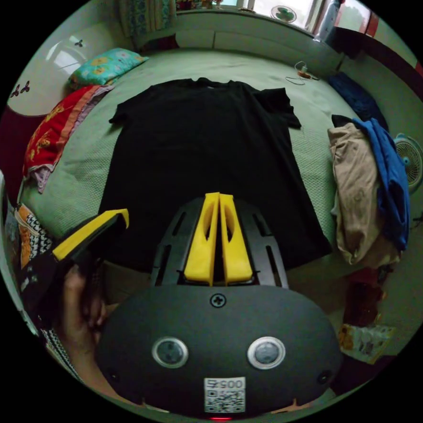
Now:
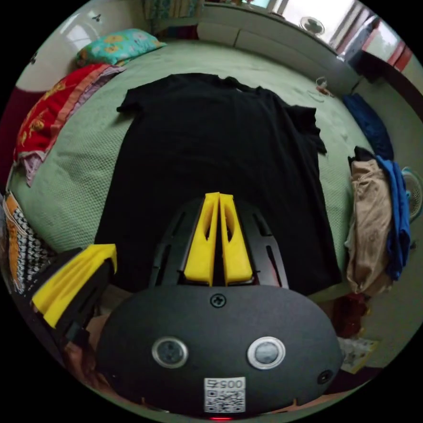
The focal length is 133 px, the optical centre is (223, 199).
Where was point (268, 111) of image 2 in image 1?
[237, 99]
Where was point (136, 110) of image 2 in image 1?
[124, 119]
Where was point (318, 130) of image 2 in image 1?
[292, 108]
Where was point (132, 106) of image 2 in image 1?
[121, 117]
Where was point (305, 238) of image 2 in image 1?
[279, 204]
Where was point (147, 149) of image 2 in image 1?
[133, 148]
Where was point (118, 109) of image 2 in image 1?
[110, 121]
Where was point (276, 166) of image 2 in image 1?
[242, 143]
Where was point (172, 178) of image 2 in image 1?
[152, 165]
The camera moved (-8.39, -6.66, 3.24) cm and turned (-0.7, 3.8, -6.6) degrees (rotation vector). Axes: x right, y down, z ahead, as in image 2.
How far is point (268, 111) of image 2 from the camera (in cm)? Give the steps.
Same point in image 1: (237, 99)
Lens distortion: too large to triangulate
Depth ≈ 36.6 cm
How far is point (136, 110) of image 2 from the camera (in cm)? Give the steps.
Same point in image 1: (124, 119)
Lens distortion: too large to triangulate
Depth ≈ 28.7 cm
